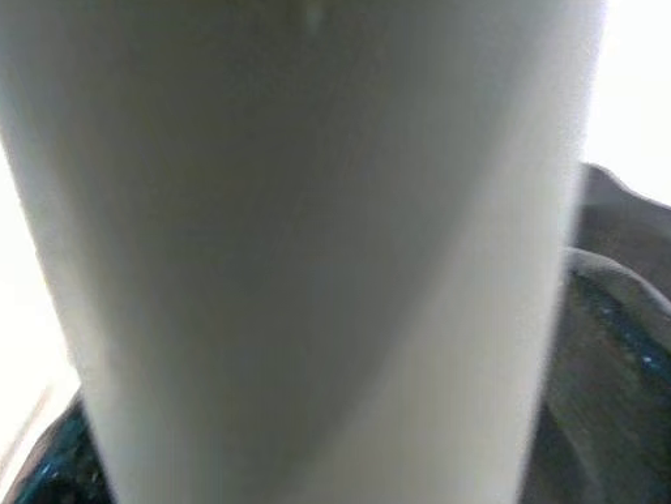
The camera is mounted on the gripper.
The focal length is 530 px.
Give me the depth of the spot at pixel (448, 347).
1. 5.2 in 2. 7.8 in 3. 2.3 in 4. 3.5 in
3

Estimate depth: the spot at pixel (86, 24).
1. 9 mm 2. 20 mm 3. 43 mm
3

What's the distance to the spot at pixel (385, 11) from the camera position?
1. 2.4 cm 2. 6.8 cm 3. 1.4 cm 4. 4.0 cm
4

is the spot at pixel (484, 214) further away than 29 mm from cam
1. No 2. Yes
2

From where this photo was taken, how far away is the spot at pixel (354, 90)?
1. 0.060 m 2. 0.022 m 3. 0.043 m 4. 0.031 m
3

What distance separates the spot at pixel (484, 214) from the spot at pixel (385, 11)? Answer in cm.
2.4 cm

